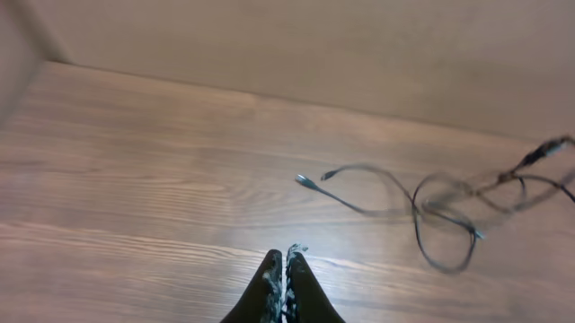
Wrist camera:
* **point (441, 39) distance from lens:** 55.7 centimeters
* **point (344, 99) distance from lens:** 72.7 centimeters
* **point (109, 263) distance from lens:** 51.4 centimeters
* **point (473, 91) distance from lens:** 66.6 centimeters
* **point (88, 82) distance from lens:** 67.9 centimeters
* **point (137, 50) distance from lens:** 64.7 centimeters
